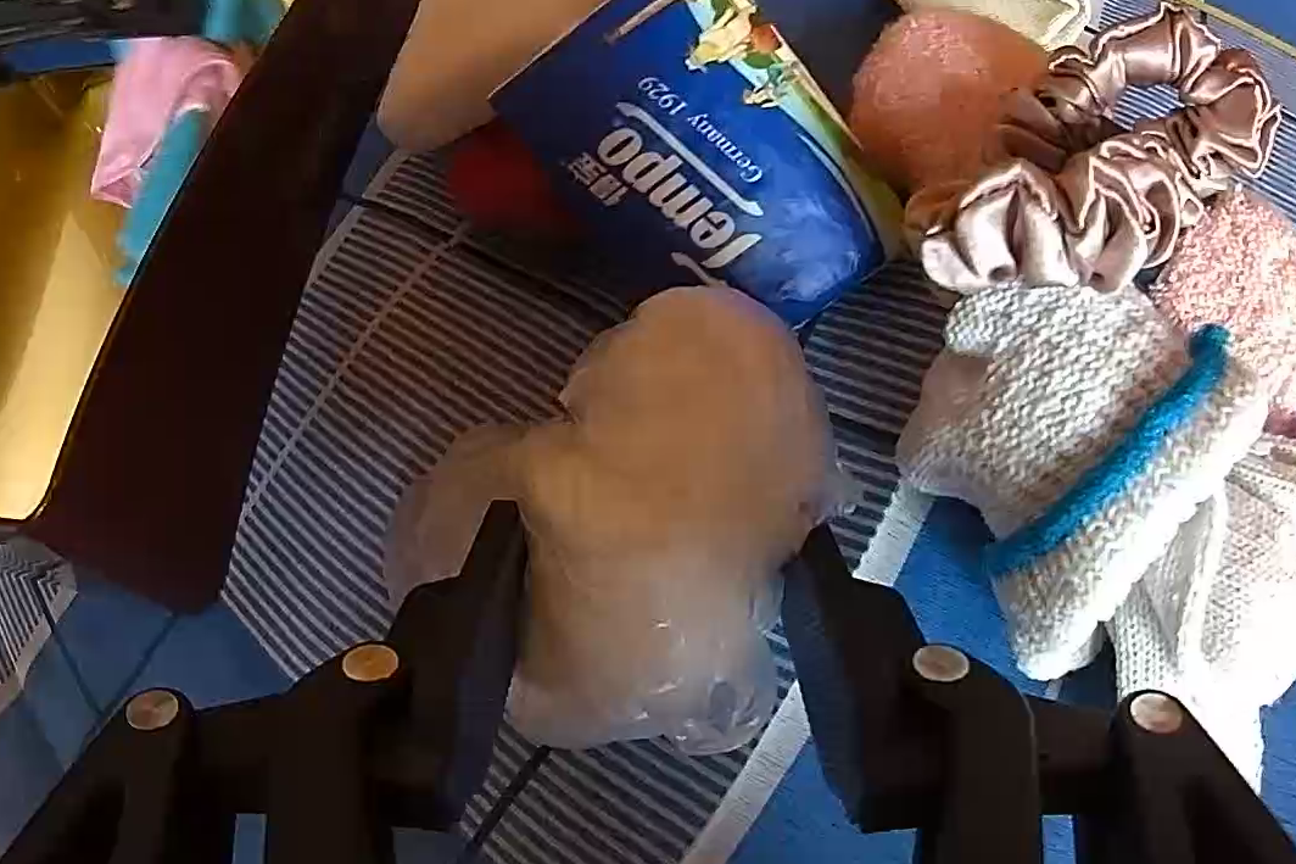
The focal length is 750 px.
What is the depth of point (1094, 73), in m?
0.105
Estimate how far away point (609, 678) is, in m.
0.096
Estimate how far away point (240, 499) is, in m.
0.158
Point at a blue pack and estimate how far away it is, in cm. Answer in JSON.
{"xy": [671, 115], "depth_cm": 13.4}
